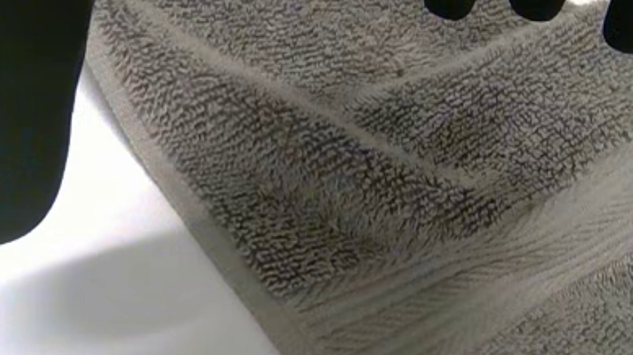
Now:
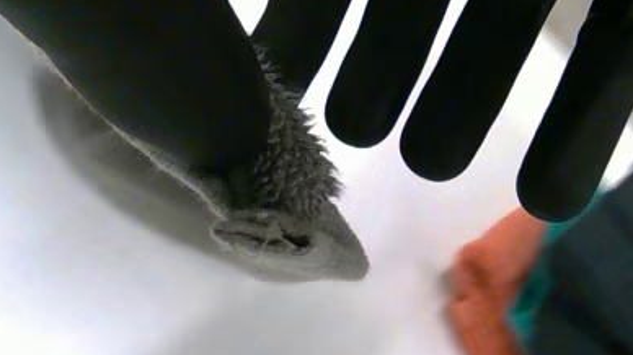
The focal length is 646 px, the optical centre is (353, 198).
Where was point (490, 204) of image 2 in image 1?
out of view
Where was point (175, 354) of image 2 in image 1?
out of view
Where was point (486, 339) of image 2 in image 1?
out of view
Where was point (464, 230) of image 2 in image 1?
out of view
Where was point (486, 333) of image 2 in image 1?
out of view
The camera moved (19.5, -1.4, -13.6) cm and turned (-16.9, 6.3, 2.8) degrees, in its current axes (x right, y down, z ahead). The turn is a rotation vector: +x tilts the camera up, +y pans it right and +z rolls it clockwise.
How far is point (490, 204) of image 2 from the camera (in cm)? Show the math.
Match in image 1: out of view, so can't triangulate
Estimated depth ≈ 49.1 cm
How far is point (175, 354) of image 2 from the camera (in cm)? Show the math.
Match in image 1: out of view, so can't triangulate
Estimated depth ≈ 32.9 cm
